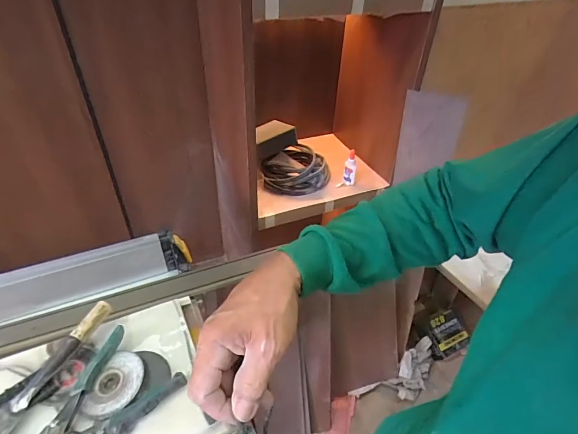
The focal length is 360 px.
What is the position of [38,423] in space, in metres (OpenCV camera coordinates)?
(-0.332, 0.274, 0.481)

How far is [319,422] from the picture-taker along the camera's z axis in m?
1.30

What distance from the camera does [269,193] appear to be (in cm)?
98.7

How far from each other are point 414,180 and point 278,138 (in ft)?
2.18

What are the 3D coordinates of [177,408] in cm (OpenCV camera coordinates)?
(-15.3, 26.2, 49.8)

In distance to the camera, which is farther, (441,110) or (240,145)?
(240,145)

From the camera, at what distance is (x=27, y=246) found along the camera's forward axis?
43.63 inches

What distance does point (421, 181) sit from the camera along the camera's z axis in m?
0.41

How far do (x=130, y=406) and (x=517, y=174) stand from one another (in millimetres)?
526

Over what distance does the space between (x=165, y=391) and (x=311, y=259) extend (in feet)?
1.04

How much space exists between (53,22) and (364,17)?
657 mm

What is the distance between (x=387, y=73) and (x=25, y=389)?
1.04m

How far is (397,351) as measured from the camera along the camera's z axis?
1.36 metres

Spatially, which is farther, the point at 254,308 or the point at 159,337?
the point at 159,337

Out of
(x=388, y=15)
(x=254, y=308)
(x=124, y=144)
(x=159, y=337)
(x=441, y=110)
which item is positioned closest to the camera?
(x=254, y=308)

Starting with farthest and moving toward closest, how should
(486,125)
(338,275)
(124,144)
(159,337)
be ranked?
(486,125)
(124,144)
(159,337)
(338,275)

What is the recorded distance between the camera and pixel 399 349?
53.73 inches

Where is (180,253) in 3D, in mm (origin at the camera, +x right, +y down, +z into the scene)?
(-222, 75, 740)

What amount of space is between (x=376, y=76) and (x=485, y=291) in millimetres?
771

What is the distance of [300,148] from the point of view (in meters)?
1.09

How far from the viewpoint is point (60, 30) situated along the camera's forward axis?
2.627ft

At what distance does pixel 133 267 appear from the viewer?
2.271 feet

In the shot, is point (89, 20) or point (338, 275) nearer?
point (338, 275)
